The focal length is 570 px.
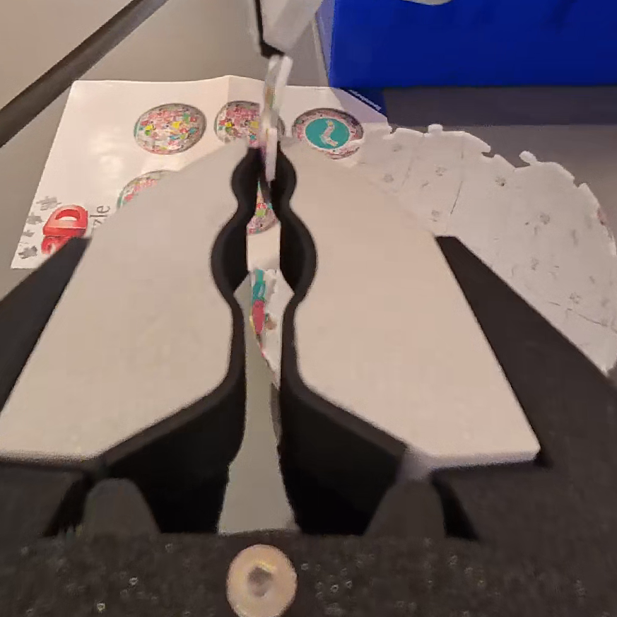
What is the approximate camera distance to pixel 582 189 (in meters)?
0.20

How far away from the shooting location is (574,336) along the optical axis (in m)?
0.20

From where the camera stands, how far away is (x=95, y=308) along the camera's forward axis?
0.08 meters

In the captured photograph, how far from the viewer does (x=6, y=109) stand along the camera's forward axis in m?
0.33

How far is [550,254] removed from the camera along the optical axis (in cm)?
21.3
